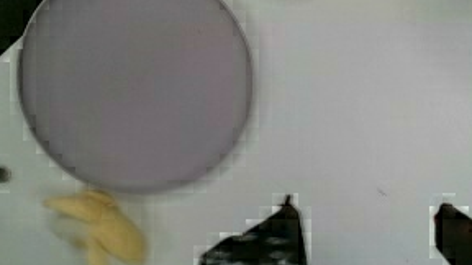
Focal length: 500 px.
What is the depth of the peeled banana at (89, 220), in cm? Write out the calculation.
Real span ≈ 9.2 cm
Edges: (67, 195), (127, 264)
Span in the image = √((127 - 67)² + (264 - 195)²) = 91 px
Distance = focal length · real span / span in the image = 500 · 9.2 / 91 = 50.5 cm
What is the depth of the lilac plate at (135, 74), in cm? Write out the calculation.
Real span ≈ 22.8 cm
Edges: (18, 76), (251, 76)
Span in the image = 251 - 18 = 233 px
Distance = focal length · real span / span in the image = 500 · 22.8 / 233 = 48.9 cm
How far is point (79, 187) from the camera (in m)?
0.516
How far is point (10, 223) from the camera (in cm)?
51.6
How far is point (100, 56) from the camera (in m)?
0.502
